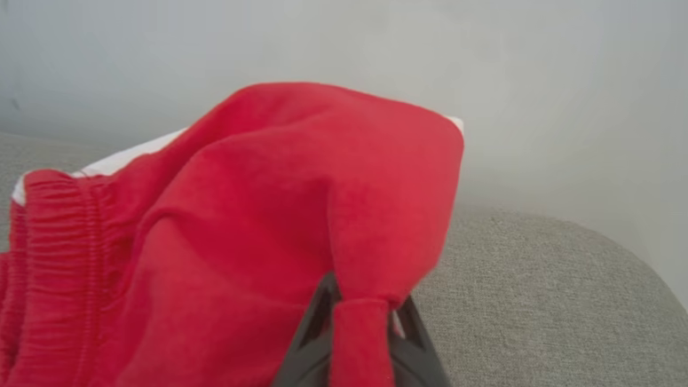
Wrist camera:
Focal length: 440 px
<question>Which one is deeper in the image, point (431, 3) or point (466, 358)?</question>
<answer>point (431, 3)</answer>
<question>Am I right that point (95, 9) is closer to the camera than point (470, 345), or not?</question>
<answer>no</answer>
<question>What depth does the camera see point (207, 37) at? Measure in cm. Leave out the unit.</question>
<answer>32.4</answer>
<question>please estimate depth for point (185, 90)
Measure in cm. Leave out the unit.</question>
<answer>35.7</answer>
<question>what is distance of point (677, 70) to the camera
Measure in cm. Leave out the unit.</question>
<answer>32.3</answer>
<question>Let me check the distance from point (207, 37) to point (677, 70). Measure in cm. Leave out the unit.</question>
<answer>35.5</answer>
